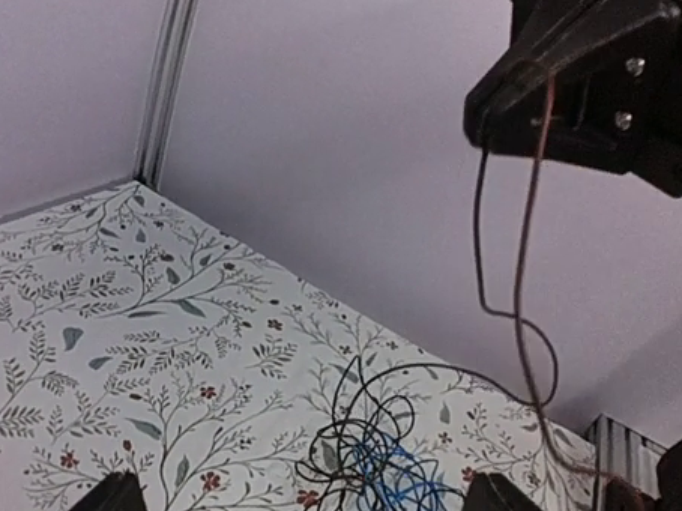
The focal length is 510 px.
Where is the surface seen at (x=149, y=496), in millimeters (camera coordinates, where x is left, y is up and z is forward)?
(132, -171, 317)

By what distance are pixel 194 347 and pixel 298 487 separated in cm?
16.7

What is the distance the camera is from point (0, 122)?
1.541 ft

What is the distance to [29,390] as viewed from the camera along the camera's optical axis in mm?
345

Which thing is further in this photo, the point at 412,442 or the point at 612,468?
the point at 612,468

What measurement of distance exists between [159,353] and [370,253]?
0.301 m

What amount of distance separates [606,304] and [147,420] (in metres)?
0.493

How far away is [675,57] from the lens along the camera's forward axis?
14.5 cm

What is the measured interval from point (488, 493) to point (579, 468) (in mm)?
500

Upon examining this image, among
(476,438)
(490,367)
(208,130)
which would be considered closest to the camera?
(476,438)

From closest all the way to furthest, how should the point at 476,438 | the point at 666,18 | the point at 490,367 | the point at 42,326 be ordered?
the point at 666,18
the point at 42,326
the point at 476,438
the point at 490,367

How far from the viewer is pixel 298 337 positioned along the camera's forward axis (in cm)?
52.9

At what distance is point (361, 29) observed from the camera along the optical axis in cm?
55.1

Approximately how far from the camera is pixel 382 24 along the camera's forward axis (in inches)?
21.27

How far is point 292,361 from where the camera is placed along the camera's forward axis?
0.493 meters

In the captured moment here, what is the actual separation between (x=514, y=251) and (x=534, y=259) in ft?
0.080

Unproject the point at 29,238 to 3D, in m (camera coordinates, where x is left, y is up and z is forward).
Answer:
(0.346, 0.018, 0.498)

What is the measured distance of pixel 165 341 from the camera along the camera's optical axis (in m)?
0.452

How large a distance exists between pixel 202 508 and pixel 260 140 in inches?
18.40

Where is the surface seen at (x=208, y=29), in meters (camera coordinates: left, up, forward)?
(0.177, 0.307, 0.631)

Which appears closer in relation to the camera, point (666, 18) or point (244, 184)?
point (666, 18)

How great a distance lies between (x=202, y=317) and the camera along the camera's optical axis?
49.9 centimetres

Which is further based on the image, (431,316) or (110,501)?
(431,316)
